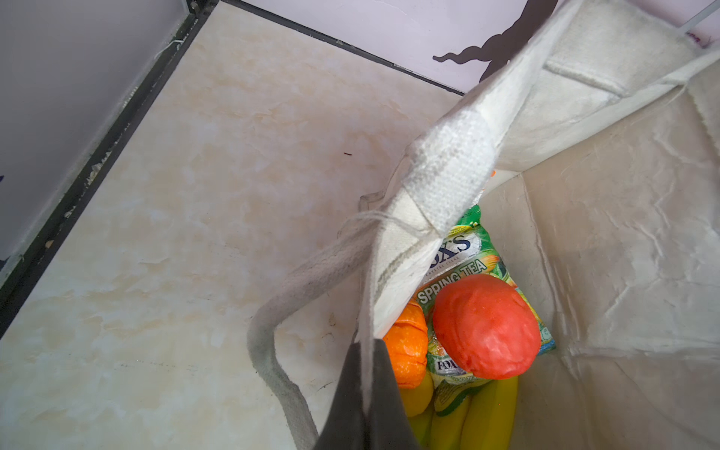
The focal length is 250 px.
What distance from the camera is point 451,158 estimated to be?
9.0cm

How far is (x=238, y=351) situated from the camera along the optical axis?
0.865ft

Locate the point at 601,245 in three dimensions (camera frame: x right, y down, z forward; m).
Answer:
(0.204, 0.025, 0.216)

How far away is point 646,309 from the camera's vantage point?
194mm

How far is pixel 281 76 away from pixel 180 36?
0.203m

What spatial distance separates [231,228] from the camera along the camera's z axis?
306mm

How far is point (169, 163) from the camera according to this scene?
314mm

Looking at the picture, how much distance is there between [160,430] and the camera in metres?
0.227

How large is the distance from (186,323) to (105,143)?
10.82 inches

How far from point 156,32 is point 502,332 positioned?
23.92 inches

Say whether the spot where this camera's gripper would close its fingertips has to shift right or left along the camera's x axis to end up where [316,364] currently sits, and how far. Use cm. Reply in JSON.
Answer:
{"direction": "left", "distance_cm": 5.2}

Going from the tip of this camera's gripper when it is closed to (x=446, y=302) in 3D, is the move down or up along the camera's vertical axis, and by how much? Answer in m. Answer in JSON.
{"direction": "down", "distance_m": 0.020}

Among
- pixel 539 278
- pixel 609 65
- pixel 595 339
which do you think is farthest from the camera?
pixel 539 278

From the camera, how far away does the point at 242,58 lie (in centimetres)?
40.9

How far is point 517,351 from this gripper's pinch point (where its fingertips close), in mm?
153

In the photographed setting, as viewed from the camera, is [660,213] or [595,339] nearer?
[660,213]

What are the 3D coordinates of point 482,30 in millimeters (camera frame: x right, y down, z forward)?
(226, -328, 480)

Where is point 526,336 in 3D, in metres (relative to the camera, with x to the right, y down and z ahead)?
(0.122, 0.086, 0.190)

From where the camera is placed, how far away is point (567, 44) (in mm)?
112

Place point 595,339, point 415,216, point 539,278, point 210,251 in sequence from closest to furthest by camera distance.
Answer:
point 415,216
point 595,339
point 539,278
point 210,251

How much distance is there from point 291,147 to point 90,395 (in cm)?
31.7

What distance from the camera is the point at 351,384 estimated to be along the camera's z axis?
71mm

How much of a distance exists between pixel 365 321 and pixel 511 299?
0.166 metres

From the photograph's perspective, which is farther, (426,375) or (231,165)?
(231,165)

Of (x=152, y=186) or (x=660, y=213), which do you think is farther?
(x=152, y=186)

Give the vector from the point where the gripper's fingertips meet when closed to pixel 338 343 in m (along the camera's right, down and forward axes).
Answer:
(-0.029, 0.090, 0.200)

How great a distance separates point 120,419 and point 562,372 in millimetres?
407
